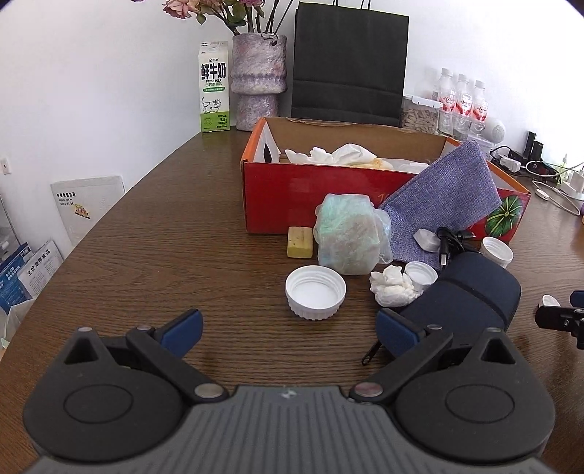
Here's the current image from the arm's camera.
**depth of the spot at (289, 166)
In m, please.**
Approx. 0.211 metres.

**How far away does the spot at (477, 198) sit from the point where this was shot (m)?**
Approx. 0.208 metres.

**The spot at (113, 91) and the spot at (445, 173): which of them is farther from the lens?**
The spot at (113, 91).

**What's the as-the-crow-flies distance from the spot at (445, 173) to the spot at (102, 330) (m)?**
Approx. 0.297 metres.

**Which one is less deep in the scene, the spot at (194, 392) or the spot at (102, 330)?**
The spot at (194, 392).

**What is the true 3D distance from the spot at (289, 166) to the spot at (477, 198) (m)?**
Approx. 0.177 metres.

